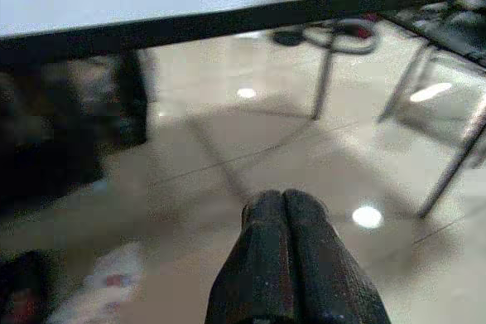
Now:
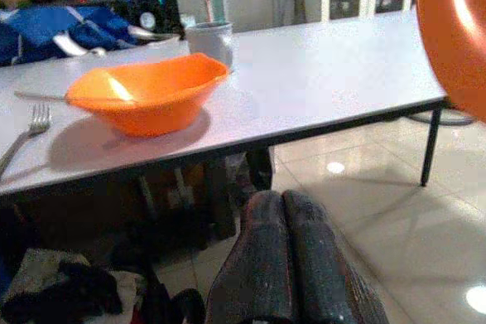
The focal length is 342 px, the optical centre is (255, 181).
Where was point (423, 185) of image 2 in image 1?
[315, 118]
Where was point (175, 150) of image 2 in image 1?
out of view
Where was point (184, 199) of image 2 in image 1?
[31, 132]
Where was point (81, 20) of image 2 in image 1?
out of view
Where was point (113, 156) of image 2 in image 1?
out of view
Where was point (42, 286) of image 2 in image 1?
out of view
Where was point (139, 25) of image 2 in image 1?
out of view
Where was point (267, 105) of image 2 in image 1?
out of view
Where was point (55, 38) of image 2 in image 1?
out of view
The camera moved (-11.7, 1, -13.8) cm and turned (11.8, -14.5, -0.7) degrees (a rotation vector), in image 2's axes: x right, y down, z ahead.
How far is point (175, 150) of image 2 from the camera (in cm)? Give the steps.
Same point in image 1: out of view, so can't triangulate
Depth ≈ 33.8 cm
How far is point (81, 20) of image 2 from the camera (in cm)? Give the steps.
Same point in image 1: out of view, so can't triangulate
Depth ≈ 92.3 cm
